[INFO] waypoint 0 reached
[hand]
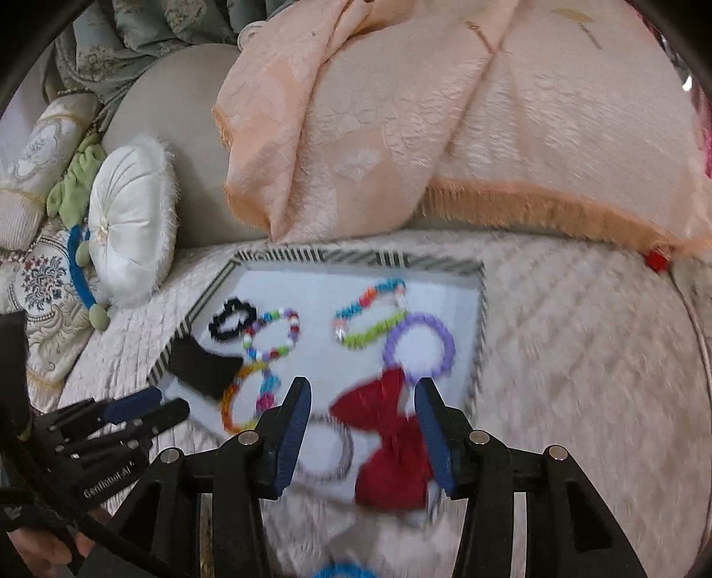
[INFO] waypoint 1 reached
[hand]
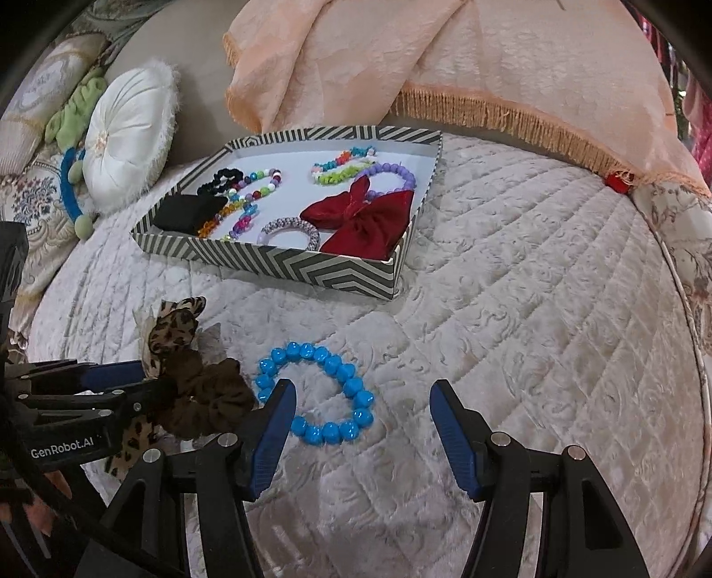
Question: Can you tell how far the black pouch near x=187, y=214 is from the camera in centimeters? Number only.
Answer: 24.5

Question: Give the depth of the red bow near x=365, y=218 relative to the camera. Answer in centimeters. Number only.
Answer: 19.1

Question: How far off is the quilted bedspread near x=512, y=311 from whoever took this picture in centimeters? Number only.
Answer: 16.0

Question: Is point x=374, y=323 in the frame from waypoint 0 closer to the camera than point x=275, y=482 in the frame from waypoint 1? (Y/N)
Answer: N

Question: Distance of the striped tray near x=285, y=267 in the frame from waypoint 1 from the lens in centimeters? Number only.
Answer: 18.1

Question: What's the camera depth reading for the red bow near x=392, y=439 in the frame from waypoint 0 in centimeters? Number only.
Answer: 17.0

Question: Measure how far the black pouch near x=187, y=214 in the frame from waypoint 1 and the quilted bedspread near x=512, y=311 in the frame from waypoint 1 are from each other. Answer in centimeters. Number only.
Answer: 32.0

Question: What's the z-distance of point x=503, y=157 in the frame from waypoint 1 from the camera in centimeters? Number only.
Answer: 27.8

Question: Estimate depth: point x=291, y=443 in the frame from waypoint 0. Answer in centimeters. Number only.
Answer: 8.6

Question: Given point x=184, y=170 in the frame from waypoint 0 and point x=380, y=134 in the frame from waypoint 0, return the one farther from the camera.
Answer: point x=184, y=170 in the frame from waypoint 0

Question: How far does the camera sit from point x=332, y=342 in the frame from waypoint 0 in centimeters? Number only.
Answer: 26.4

